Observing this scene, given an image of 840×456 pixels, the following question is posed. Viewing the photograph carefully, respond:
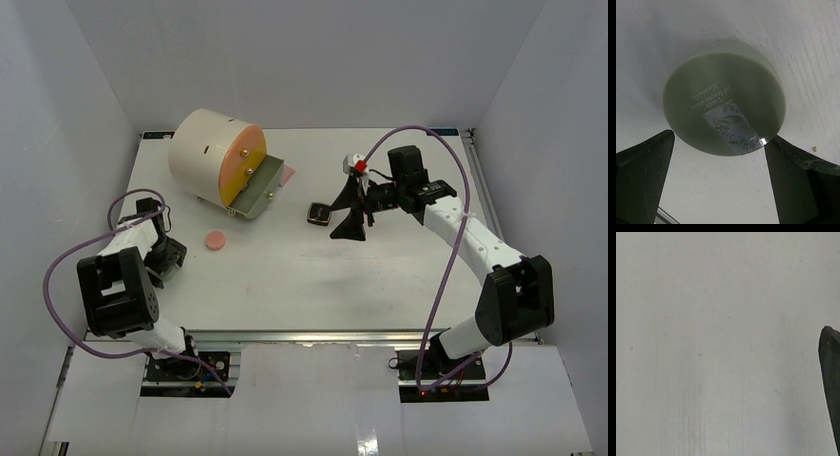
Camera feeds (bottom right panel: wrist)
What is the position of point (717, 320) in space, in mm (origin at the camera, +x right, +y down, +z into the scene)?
(-10, -21, 370)

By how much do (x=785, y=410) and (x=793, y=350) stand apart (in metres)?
0.05

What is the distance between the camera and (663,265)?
394 millimetres

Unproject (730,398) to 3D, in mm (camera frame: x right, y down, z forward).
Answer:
(2, 45, 352)

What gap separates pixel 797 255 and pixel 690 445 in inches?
7.46

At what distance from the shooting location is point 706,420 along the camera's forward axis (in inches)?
13.84

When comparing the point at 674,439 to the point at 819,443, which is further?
the point at 674,439

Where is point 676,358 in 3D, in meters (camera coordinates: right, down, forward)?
(-0.046, 0.012, 0.369)

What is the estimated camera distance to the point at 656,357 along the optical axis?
1.224 feet

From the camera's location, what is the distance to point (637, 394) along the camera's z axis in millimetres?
369

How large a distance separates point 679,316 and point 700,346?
35mm

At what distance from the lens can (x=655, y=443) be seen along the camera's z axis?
0.36 meters

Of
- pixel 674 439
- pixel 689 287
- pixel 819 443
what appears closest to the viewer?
pixel 819 443

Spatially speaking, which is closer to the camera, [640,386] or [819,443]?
[819,443]

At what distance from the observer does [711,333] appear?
0.37 m

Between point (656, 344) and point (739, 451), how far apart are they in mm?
118

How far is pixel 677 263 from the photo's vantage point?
1.285 ft

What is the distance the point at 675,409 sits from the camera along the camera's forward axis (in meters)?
0.36

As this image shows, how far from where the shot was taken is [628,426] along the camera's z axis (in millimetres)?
364

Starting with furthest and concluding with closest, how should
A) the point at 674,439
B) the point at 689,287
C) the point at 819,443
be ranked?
the point at 689,287
the point at 674,439
the point at 819,443

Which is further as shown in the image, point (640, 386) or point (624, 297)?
point (624, 297)

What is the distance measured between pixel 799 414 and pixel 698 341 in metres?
0.11

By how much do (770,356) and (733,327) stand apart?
4.2cm
